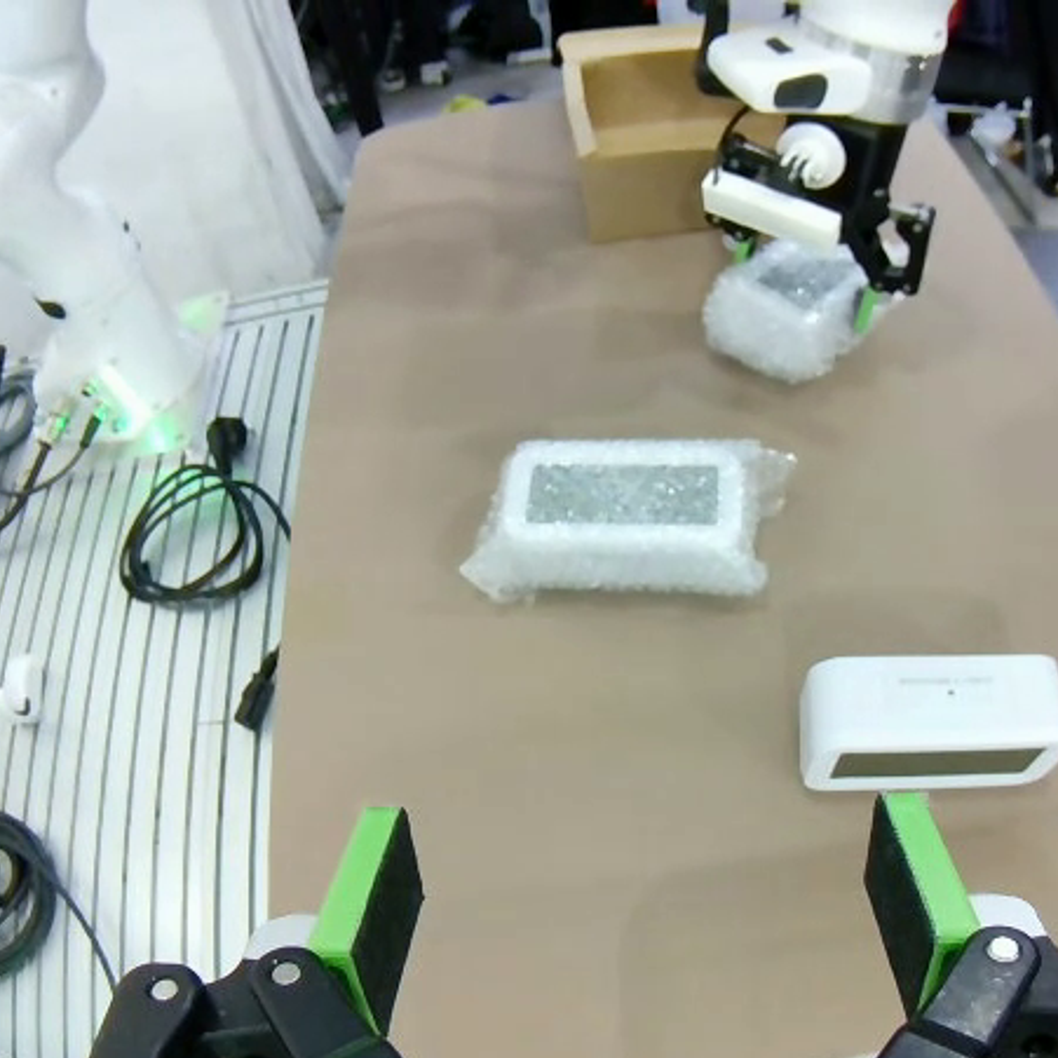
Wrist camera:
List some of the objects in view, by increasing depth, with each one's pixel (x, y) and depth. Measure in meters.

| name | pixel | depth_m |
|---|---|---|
| black coiled cable | [240, 566] | 0.704 |
| cardboard box | [646, 137] | 0.755 |

